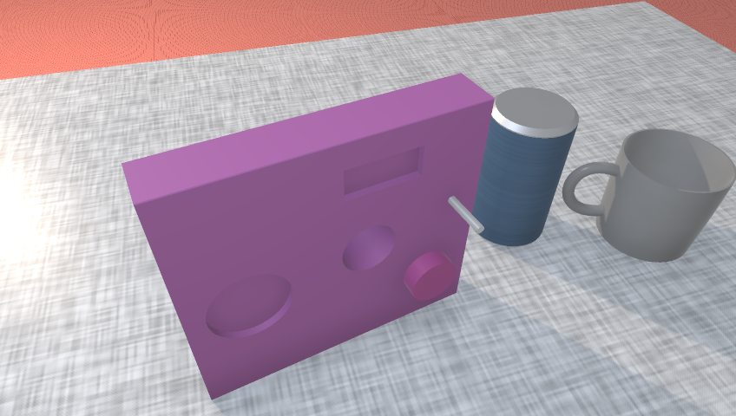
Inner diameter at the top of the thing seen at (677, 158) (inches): 3.2
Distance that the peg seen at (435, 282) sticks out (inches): 0.5
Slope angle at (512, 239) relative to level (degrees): 90
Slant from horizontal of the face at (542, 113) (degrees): 0
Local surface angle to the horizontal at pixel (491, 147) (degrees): 90
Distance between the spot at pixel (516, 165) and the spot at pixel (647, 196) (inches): 4.2
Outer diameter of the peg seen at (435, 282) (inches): 1.4
